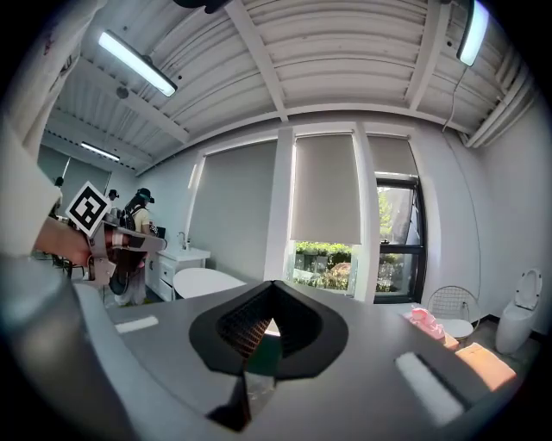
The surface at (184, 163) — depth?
2.27 m
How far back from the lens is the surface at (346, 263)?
1.36 m
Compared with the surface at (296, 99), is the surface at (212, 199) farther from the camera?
yes
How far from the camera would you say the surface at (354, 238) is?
1.23 m
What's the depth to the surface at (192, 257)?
1.34 m
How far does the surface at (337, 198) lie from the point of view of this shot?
1.36 m
